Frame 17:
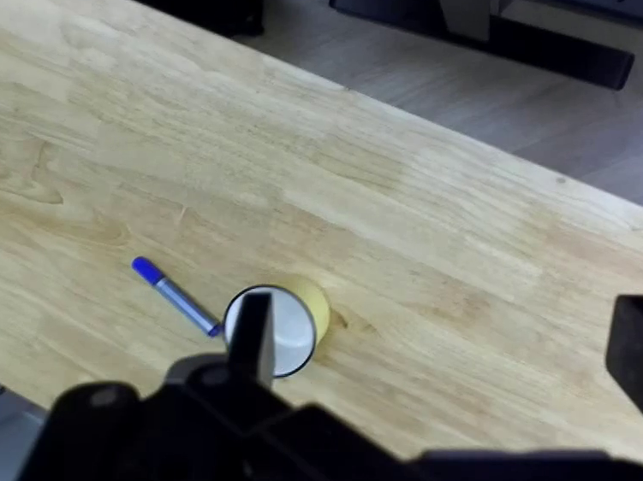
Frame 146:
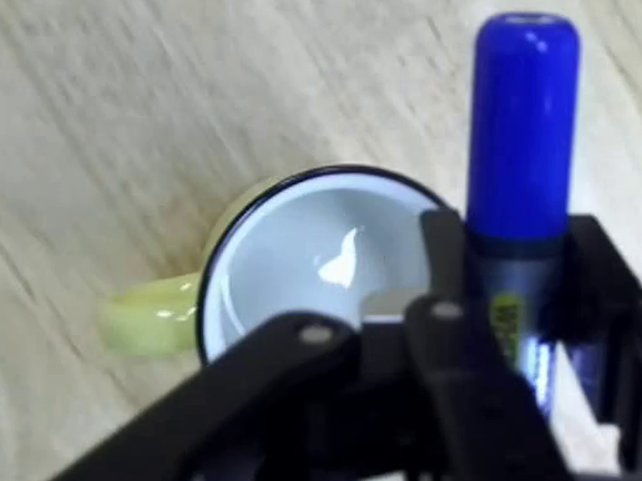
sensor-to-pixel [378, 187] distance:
0.3 meters
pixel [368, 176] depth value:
0.3 meters
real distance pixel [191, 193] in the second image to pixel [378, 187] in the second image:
0.1 meters
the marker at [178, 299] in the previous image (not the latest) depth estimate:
0.7 meters
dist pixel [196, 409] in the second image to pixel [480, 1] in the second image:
0.3 meters
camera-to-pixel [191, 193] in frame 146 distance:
0.4 meters
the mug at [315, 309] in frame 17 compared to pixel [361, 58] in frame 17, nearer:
The mug at [315, 309] in frame 17
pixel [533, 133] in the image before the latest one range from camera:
1.3 meters
